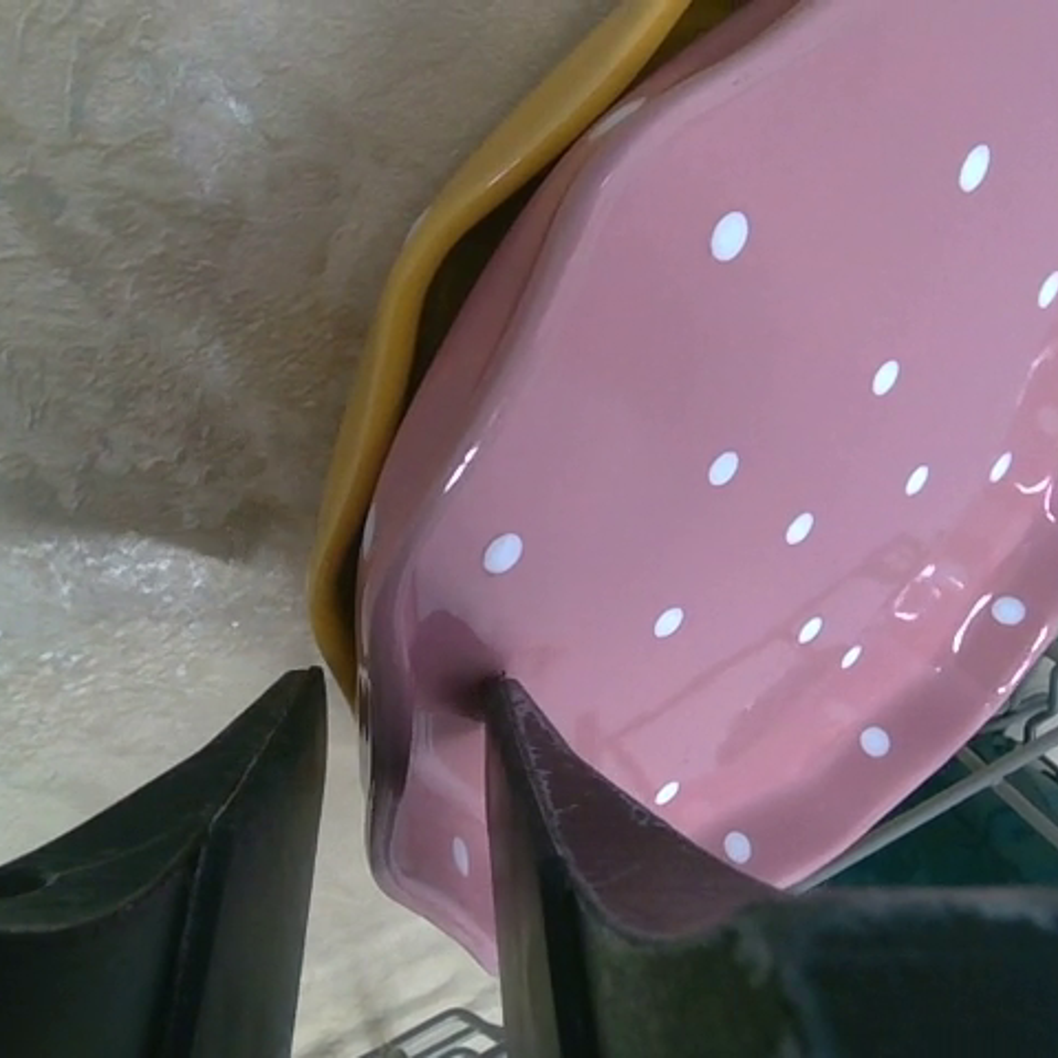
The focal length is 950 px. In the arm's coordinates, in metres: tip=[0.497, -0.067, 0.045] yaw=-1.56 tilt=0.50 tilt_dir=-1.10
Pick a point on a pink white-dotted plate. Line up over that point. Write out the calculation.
Pink white-dotted plate: pixel (845, 331)
Where the gripper would land: (404, 690)
Offset right in the picture ~ 0.094 m
Offset up in the picture ~ 0.037 m
Picture right, in the arm's axes = (cos(yaw), sin(yaw)) = (cos(-1.56), sin(-1.56)) = (0.011, -1.000)
Picture up, in the arm's axes = (-sin(yaw), cos(yaw)) = (1.000, 0.011)
Move = offset right * picture right + offset up * picture up = 0.094 * (0.011, -1.000) + 0.037 * (1.000, 0.011) = (0.038, -0.094) m
New position = tip + move = (0.497, -0.067) + (0.038, -0.094) = (0.535, -0.161) m
Distance to move = sqrt(0.038**2 + (-0.094)**2) = 0.101 m
Lined up already (within 0.02 m)? 0.101 >= 0.02, so no
